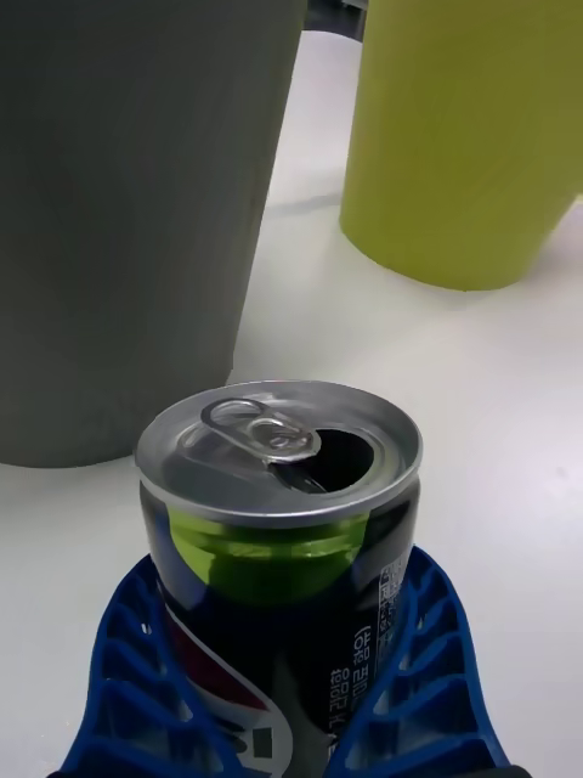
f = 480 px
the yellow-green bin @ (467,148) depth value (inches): 11
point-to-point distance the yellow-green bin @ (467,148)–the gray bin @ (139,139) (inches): 9
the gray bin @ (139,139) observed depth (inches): 5
